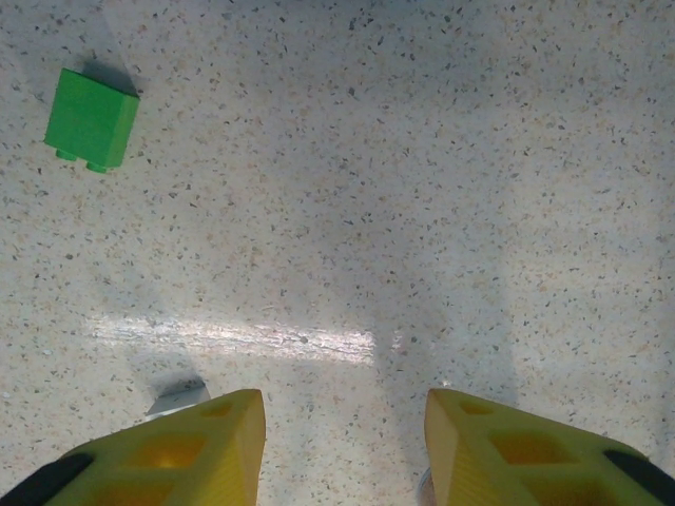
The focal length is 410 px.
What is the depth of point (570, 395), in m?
0.258
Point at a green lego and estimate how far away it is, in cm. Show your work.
Location: (92, 116)
Opposite edges: (79, 157), (101, 83)
Apparent span = √((101 − 79)² + (157 − 83)²) = 77 px
True span ≈ 3.8 cm
Distance from the camera = focal length × true span ÷ apparent span = 410 × 3.8 ÷ 77 = 20.2 cm
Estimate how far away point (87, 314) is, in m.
0.240
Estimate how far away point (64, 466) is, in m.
0.060
